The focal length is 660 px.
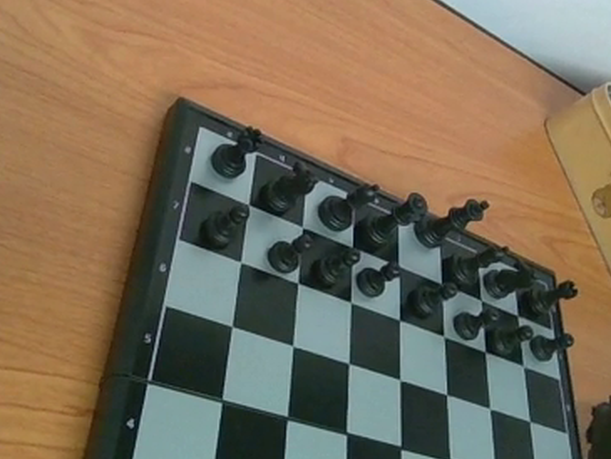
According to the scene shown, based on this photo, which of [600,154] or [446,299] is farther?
[600,154]

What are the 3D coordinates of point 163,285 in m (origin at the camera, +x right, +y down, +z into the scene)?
(-0.060, 0.023, 0.274)

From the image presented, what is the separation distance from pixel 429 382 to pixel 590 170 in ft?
0.921

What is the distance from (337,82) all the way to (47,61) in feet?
0.612

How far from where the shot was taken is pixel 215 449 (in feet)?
0.848

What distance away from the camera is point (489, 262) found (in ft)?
1.206

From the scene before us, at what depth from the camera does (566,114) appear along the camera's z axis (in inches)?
21.45

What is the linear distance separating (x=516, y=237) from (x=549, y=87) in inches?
7.88

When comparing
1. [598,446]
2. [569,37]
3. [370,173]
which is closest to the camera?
[598,446]

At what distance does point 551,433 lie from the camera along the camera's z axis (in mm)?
379

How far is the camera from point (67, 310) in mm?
262

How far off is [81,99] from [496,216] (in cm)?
29.3

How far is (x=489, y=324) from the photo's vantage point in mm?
386

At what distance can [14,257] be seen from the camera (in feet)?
0.845

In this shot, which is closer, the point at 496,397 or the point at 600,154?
the point at 496,397

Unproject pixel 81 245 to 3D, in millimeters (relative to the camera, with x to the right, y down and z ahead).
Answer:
(-96, 7, 276)

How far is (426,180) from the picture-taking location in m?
0.435

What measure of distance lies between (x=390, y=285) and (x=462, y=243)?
0.075 meters

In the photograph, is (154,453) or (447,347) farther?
(447,347)

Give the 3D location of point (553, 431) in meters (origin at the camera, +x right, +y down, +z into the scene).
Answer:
(0.140, 0.114, 0.380)

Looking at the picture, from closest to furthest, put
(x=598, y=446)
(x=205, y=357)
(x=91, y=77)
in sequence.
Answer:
1. (x=598, y=446)
2. (x=205, y=357)
3. (x=91, y=77)

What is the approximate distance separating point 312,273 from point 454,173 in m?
0.176

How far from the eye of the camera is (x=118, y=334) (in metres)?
0.260
